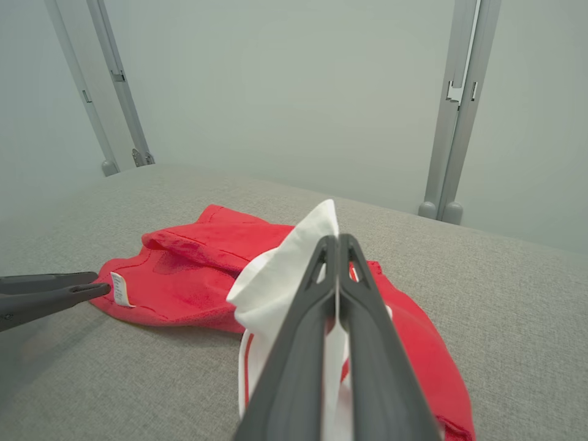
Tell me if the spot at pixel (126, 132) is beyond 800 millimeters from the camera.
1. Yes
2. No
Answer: 1.
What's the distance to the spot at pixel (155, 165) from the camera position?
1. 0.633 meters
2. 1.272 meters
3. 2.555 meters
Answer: 1.
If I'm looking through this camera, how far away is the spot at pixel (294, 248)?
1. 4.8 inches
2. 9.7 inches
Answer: 1.
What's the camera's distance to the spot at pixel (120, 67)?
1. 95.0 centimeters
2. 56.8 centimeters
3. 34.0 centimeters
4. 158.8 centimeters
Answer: 1.
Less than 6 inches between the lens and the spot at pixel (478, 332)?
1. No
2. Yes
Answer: 1.
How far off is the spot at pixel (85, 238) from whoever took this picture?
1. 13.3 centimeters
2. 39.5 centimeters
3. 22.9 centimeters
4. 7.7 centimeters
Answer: 2.
